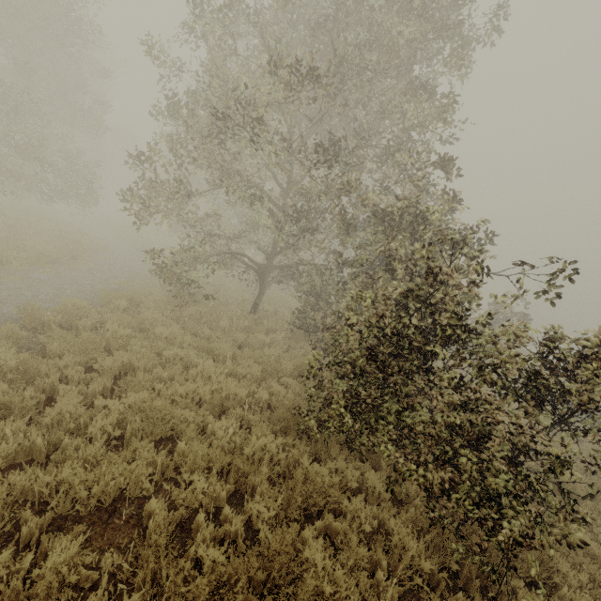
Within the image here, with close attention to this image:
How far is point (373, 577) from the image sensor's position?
3.82 m

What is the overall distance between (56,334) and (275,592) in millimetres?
6356

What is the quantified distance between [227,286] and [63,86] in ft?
51.3

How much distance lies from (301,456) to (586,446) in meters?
10.0

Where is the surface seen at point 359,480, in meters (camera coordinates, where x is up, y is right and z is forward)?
(-2.88, 0.94, 4.81)

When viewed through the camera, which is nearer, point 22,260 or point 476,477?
point 476,477

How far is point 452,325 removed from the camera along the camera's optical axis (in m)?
3.60

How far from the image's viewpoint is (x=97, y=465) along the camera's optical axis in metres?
4.08

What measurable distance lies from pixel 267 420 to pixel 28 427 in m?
3.68

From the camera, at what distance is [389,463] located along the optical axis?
3740mm

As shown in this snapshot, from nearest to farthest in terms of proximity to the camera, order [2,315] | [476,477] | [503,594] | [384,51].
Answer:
[476,477], [503,594], [2,315], [384,51]

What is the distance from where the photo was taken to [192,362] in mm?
7102

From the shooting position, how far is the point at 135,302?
9.92 meters

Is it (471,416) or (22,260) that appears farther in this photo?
(22,260)

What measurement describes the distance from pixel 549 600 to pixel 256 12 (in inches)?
505

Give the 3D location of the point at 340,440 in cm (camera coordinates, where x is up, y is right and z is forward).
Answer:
(-264, 75, 565)

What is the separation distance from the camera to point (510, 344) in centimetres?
334

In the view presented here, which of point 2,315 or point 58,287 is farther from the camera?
point 58,287

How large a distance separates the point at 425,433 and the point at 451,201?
208 inches

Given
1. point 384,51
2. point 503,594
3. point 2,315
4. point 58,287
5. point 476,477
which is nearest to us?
point 476,477

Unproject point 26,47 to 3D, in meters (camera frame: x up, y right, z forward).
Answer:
(11.71, -12.67, 13.91)

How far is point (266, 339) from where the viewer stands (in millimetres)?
9914
